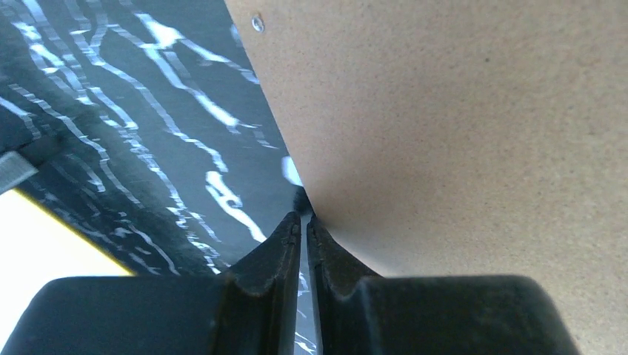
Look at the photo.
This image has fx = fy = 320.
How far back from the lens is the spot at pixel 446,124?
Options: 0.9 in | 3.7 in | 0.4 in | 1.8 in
3.7 in
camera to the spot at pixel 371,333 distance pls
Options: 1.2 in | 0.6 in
1.2 in
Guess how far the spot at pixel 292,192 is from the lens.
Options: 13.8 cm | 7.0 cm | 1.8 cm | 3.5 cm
13.8 cm
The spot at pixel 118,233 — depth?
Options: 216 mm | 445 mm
216 mm
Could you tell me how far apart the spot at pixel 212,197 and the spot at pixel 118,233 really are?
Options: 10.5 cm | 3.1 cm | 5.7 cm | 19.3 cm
10.5 cm
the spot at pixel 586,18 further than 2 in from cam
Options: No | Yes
Yes
